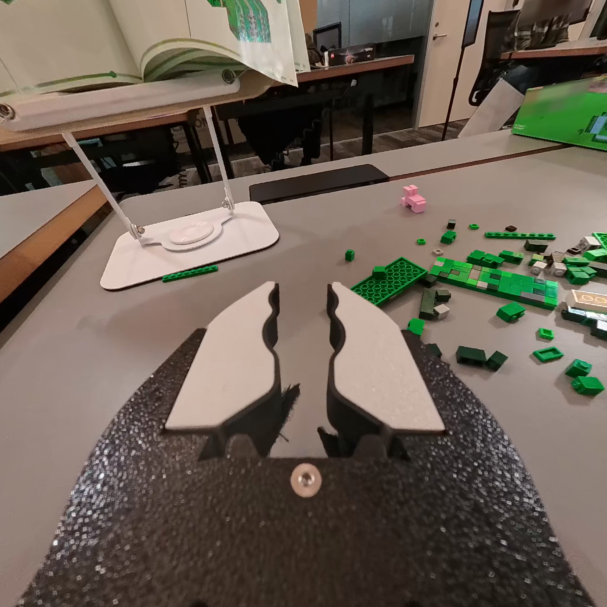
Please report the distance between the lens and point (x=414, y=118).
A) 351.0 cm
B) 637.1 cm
A) 351.0 cm
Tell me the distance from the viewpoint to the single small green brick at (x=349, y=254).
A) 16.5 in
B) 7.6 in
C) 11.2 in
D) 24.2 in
C) 11.2 in
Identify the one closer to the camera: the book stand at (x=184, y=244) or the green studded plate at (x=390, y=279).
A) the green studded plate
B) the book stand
A) the green studded plate
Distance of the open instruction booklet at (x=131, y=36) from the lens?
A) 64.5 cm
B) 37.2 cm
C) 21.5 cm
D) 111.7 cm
C) 21.5 cm
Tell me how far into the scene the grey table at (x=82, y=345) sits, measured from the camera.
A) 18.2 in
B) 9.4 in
B) 9.4 in
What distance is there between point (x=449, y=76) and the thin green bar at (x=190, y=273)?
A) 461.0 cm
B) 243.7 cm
A) 461.0 cm
